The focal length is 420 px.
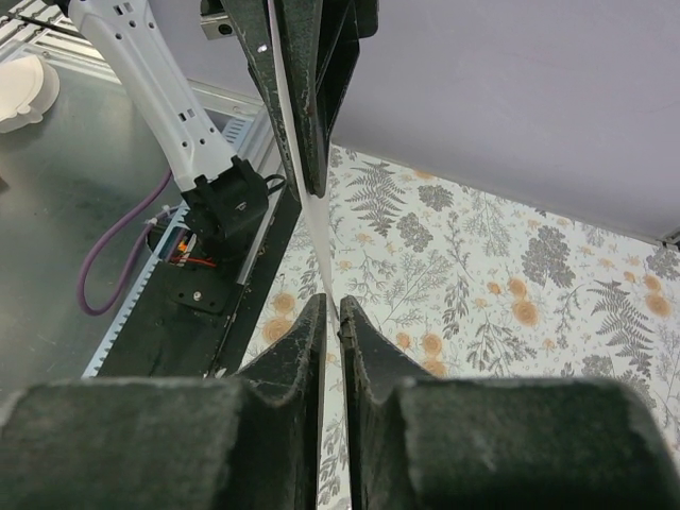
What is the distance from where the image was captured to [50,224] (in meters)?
0.54

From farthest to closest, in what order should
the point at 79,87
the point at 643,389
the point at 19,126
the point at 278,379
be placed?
the point at 79,87 > the point at 19,126 > the point at 643,389 > the point at 278,379

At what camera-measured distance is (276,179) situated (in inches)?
25.75

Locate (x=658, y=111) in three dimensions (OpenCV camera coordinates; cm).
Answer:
(46.9, -21.3, 60.4)

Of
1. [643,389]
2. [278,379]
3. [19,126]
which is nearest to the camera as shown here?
[278,379]

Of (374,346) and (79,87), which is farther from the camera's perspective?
(79,87)

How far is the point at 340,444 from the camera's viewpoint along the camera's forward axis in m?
0.46

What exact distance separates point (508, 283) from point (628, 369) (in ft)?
0.65

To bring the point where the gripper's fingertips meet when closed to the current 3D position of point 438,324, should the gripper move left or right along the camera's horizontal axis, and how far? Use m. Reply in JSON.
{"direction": "right", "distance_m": 0.138}

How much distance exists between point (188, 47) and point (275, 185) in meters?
0.29

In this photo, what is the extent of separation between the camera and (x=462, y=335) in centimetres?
56.4

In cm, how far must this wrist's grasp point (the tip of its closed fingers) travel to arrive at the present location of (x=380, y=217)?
51.1

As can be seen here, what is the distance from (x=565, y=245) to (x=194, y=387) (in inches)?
29.84

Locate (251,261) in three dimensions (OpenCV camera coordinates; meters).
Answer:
(-0.119, 0.007, 0.570)

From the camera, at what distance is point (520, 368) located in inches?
21.72

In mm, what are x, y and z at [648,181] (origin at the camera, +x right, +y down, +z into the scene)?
(529, -128, 702)

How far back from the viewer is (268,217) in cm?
61.5

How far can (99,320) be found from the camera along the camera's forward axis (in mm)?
489

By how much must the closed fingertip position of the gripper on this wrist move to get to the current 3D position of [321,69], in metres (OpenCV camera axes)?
(-0.004, -0.087, 0.005)

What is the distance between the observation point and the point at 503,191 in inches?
30.28

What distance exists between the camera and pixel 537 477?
0.096 ft

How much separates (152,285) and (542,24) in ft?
2.01

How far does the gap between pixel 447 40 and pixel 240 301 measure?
1.527 feet

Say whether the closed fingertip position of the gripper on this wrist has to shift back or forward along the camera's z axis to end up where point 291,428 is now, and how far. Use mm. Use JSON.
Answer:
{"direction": "back", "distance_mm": 102}

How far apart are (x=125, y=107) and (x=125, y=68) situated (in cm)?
33.3

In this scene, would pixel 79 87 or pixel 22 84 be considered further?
pixel 79 87
